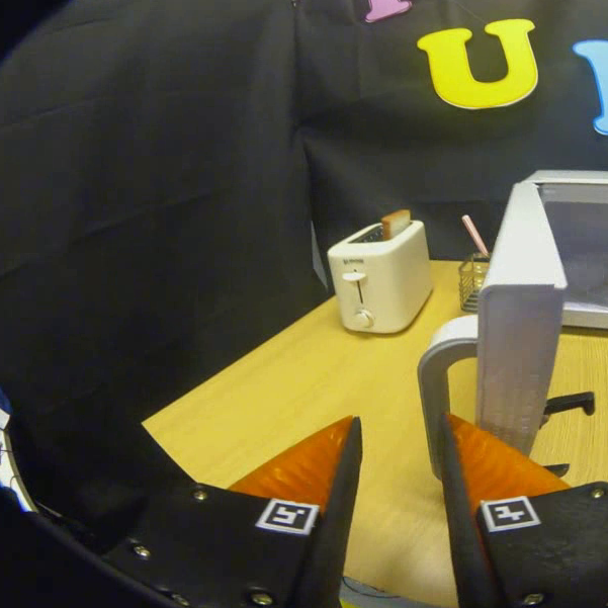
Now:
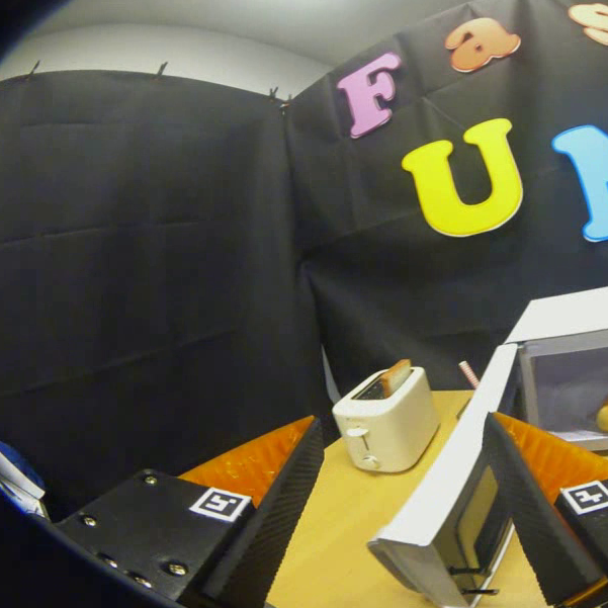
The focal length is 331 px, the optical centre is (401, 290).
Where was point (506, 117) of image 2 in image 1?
[530, 20]
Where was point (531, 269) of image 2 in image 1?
[536, 150]
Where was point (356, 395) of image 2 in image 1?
[354, 239]
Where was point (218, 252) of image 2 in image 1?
[215, 117]
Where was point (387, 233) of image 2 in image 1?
[393, 102]
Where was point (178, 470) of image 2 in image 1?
[155, 349]
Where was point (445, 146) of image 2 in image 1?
[464, 33]
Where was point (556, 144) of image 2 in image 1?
[577, 48]
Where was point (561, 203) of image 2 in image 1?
[575, 97]
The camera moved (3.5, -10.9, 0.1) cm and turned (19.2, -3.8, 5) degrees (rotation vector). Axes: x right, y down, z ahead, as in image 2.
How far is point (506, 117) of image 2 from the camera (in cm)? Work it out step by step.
Match in image 1: (530, 20)
Lens distortion: too large to triangulate
Estimated depth ≈ 69.4 cm
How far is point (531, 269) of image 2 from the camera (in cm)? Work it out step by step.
Match in image 1: (536, 150)
Lens distortion: too large to triangulate
Estimated depth ≈ 73.1 cm
